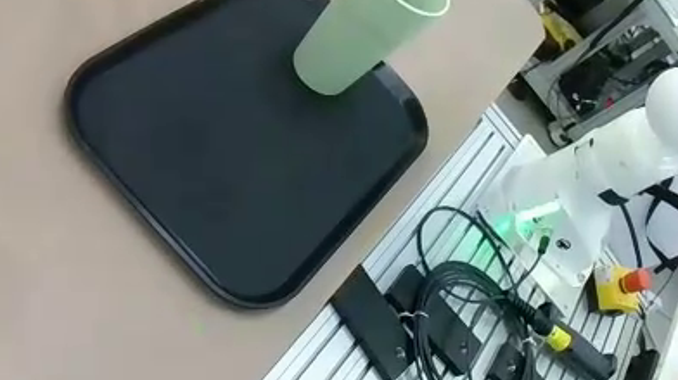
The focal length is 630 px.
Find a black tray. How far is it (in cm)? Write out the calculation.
Position in the image: (253, 171)
Edges: (157, 23), (349, 234)
Size in the image = √((349 - 157)² + (234 - 23)²) = 285 px
Physical size ≈ 26.6 cm
Distance from the camera = focal length × physical size / size in the image = 630 × 26.6 / 285 = 58.8 cm
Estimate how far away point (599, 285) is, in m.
1.00
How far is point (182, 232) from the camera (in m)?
0.50
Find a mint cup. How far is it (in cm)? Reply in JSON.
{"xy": [346, 30], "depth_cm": 55.0}
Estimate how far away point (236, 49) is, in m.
0.59
